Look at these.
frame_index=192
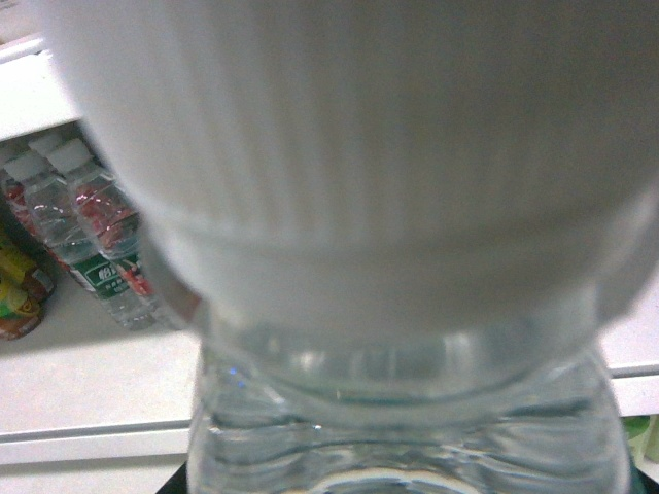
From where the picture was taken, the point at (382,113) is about 17 cm away.
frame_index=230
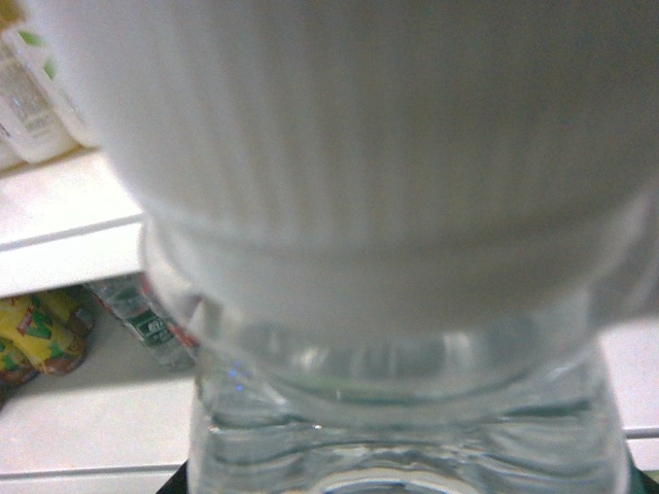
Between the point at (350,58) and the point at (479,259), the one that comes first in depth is the point at (350,58).
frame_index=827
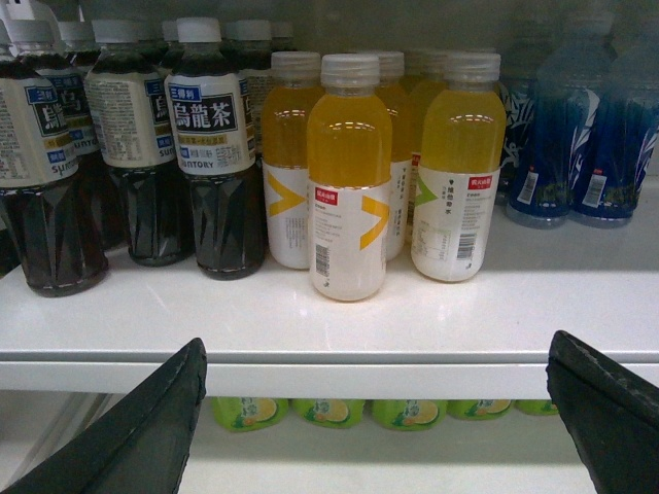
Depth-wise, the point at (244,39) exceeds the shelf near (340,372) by 7 cm.
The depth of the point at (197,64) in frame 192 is 17 cm.
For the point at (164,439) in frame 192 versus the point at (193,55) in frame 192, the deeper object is the point at (164,439) in frame 192.
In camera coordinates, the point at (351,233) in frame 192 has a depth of 20 cm.
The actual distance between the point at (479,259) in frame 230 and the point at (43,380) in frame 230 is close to 69 cm.
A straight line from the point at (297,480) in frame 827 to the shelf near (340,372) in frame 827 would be 25 cm long.
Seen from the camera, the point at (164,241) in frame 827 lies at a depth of 38 cm.
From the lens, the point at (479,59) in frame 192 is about 15 cm away.
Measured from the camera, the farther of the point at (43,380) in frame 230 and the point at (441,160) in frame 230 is the point at (43,380) in frame 230.
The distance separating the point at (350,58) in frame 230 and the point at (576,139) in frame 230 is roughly 10 cm.
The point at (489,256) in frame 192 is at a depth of 20 cm.
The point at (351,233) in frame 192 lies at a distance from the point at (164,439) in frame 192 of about 31 cm.
